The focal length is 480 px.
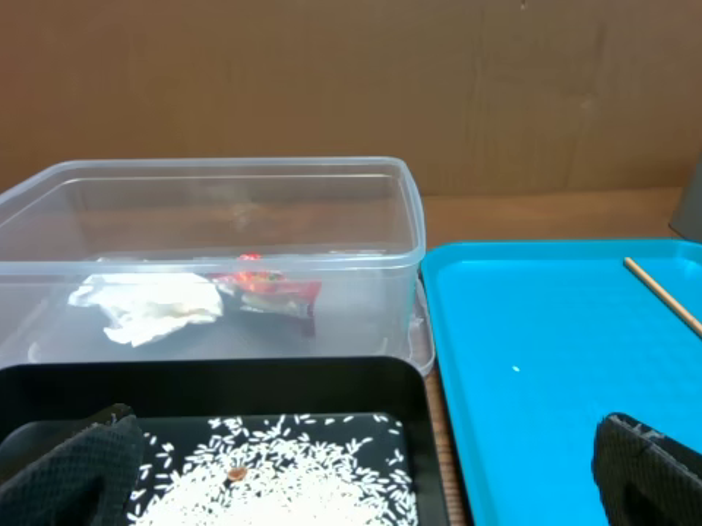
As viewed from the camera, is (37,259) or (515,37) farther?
(515,37)

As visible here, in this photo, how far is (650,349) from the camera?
34.7 centimetres

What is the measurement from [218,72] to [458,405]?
1.459 feet

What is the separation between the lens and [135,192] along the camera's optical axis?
17.49 inches

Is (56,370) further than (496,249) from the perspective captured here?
No

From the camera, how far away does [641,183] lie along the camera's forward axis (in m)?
0.627

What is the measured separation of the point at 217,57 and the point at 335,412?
1.375 ft

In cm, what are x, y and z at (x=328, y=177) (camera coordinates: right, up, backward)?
(-2.0, 7.8, -43.4)

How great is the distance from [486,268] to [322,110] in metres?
0.271

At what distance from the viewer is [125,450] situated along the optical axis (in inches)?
3.58

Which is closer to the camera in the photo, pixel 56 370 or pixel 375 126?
pixel 56 370

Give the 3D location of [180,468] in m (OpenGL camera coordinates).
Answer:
(-0.097, -0.118, -0.274)

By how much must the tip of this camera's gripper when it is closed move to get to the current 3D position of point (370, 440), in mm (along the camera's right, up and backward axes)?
(9, -74, -192)

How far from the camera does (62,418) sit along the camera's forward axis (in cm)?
30.6

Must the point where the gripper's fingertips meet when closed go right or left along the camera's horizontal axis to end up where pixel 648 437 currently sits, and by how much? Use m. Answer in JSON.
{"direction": "right", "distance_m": 0.048}

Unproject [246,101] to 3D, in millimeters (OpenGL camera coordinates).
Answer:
(-121, 188, -557)

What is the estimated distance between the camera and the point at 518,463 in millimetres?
271

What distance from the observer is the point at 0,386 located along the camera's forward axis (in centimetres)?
29.0

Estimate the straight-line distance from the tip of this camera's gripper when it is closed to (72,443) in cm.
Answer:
5.1

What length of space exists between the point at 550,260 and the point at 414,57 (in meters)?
0.272

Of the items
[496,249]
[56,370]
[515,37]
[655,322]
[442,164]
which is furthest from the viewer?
[442,164]

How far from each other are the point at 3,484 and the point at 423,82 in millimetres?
557

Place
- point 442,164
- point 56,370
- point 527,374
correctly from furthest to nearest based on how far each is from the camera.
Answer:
1. point 442,164
2. point 527,374
3. point 56,370

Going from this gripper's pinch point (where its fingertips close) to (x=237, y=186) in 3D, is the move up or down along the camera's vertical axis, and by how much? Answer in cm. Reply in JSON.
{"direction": "up", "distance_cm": 10.5}

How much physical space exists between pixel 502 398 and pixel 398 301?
100 mm

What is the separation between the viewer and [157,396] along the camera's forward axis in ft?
0.984

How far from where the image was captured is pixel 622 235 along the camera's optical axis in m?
0.513
